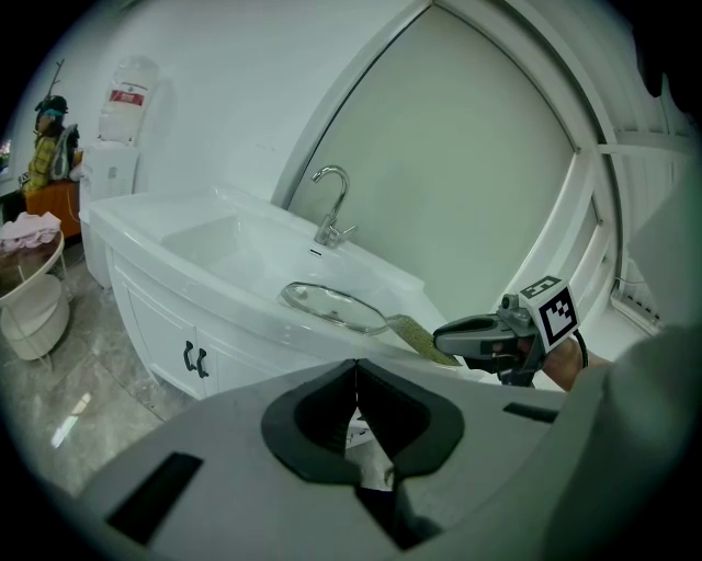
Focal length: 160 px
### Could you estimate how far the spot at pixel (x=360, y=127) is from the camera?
23.3 in

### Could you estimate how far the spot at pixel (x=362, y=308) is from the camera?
22.6 in

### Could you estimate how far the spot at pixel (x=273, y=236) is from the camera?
20.7 in

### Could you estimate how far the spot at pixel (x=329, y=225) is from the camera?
22.4 in

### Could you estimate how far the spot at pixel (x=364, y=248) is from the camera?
32.2 in

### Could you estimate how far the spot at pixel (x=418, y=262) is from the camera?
33.8 in

